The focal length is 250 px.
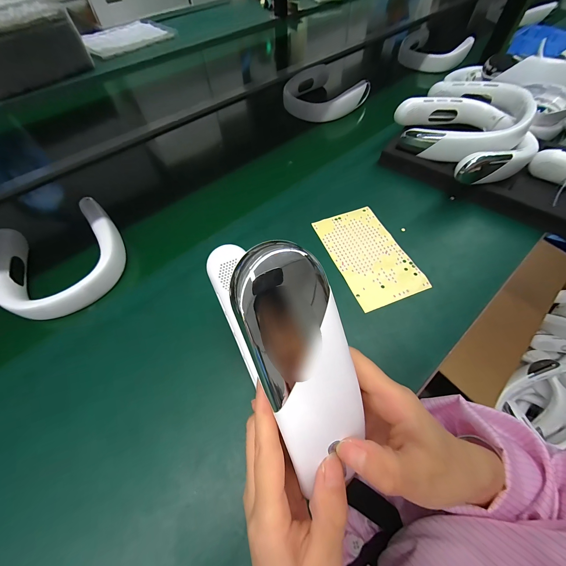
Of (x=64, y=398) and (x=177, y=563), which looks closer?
(x=177, y=563)

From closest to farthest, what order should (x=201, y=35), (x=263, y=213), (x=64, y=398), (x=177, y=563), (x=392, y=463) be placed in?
(x=392, y=463) < (x=177, y=563) < (x=64, y=398) < (x=263, y=213) < (x=201, y=35)

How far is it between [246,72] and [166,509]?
2851 mm

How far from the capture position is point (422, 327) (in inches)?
14.05

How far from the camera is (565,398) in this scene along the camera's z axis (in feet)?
2.032

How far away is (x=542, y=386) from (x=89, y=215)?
108.8 centimetres

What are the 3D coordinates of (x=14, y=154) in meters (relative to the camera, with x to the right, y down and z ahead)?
(-1.086, -0.520, 1.026)

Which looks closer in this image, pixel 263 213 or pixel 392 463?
pixel 392 463

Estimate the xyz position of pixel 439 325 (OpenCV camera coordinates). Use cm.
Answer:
(22.2, 6.1, 36.0)

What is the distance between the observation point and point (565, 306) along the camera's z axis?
79.6cm

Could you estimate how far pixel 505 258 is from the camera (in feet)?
1.335

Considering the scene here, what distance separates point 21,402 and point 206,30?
4.872 ft

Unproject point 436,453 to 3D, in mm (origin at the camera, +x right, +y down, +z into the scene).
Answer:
(86, 96, 142)

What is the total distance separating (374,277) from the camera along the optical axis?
39.4 cm

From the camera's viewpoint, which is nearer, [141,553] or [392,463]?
[392,463]

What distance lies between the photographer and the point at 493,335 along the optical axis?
627mm

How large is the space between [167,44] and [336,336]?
143.6cm

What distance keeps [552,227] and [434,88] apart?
0.389 m

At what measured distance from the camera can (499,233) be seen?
0.425 m

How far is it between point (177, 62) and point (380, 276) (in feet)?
5.296

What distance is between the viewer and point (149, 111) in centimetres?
134.1

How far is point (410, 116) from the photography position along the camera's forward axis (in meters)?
0.524

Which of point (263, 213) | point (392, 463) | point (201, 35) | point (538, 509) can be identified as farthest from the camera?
point (201, 35)
